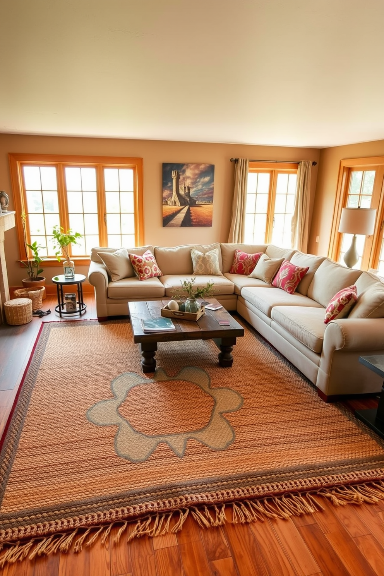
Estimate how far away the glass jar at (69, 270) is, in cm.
462.9
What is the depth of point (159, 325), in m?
3.186
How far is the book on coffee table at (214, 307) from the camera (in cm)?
377.3
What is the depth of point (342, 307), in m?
3.002
